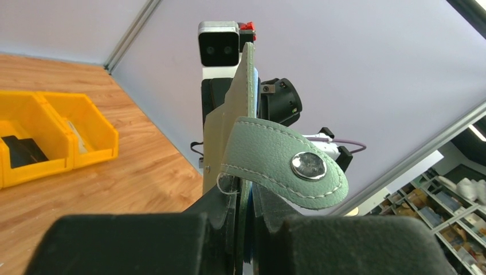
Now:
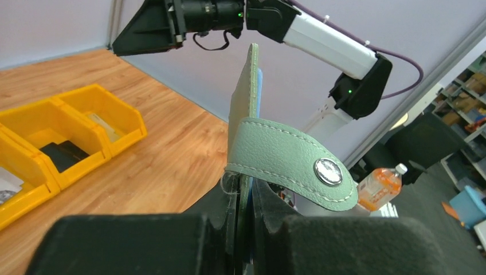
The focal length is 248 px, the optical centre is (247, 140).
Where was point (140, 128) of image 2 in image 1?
[113, 149]
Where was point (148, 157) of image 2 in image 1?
[109, 180]
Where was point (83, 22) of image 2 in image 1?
[93, 39]
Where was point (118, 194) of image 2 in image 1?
[64, 209]
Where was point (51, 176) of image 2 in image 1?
[1, 168]
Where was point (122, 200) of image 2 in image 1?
hidden
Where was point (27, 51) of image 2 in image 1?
[26, 45]
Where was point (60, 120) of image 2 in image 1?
[34, 116]
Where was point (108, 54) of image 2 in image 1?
[103, 72]
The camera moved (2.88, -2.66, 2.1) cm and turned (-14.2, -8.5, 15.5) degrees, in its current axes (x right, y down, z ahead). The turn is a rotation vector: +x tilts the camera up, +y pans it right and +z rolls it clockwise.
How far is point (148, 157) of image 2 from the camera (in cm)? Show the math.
Match in image 1: (109, 180)
Lens distortion: small
With the camera's turn undone = (109, 180) rotated by (14.2, 8.5, -15.5) degrees = (162, 146)
Shift in x = 162 - 148 = 14 px
Pixels from centre = 162 - 247 = -85 px
Depth = (focal length × move right - pixels from centre × move ahead) / shift = (248 × 2.88 - (-85) × 2.1) / 14 = (714.24 - (-178.5)) / 14 = 892.74 / 14 = 63.8 cm
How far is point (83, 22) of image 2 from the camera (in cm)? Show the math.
Match in image 1: (93, 39)
Lens distortion: small
With the camera's turn undone = (93, 39) rotated by (14.2, 8.5, -15.5) degrees = (96, 16)
Shift in x = 96 - 83 = 13 px
Pixels from centre = 96 - 247 = -151 px
Depth = (focal length × move right - pixels from centre × move ahead) / shift = (248 × 2.88 - (-151) × 2.1) / 13 = (714.24 - (-317.1)) / 13 = 1031.34 / 13 = 79.3 cm
